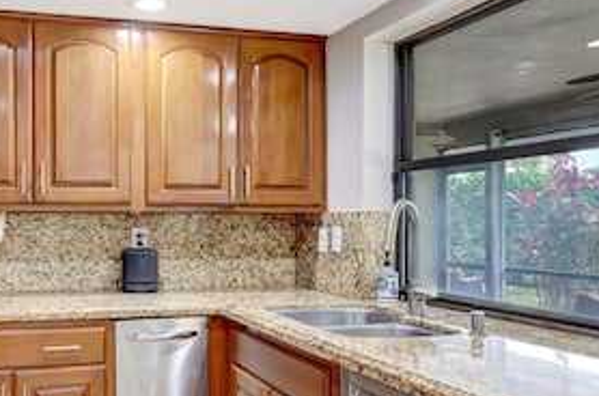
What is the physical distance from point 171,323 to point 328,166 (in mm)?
1181

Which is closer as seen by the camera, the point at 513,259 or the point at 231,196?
the point at 513,259

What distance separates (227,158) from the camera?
3.02 meters

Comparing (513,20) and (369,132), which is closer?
(513,20)

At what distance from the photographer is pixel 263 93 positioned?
3.12 m

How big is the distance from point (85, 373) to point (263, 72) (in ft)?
5.49

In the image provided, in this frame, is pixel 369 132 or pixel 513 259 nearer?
pixel 513 259

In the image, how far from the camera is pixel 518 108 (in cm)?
250

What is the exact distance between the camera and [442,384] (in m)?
1.45

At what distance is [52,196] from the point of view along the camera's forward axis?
103 inches

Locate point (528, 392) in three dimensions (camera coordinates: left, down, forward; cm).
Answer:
(-45, 40, 141)

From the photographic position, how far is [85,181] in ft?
8.83

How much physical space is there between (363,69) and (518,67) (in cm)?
71

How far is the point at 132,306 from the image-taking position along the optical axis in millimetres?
2480

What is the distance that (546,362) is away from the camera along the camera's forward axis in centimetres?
173

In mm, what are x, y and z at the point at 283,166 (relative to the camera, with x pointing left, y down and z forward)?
(103, -154, 3160)

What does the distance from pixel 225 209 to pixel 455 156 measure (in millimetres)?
1042

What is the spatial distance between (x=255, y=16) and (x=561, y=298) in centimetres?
166

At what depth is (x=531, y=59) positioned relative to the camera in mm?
2460

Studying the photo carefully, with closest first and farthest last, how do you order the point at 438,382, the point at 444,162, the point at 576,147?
the point at 438,382 < the point at 576,147 < the point at 444,162

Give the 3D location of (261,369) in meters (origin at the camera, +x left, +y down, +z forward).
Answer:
(0.15, 0.63, 2.30)

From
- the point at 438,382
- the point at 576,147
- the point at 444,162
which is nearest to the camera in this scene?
the point at 438,382

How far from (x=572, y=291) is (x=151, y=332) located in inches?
58.9
